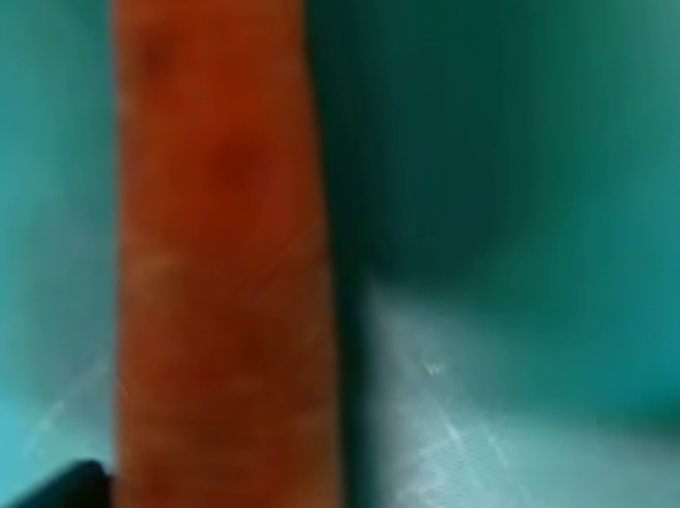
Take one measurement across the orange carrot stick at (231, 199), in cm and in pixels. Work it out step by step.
Real span: about 1.7 cm
Opposite edges: (122, 200), (319, 199)
Apparent span = sqrt((319 - 122)^2 + (200 - 199)^2) = 197 px
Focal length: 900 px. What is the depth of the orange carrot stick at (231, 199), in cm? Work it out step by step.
Distance from the camera = focal length * real span / apparent span = 900 * 1.7 / 197 = 7.8 cm
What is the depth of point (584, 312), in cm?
9.3
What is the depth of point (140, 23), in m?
0.073
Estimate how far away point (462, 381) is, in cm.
9.7
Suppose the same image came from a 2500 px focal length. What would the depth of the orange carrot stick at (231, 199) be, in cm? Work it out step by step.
Distance from the camera = focal length * real span / apparent span = 2500 * 1.7 / 197 = 21.6 cm
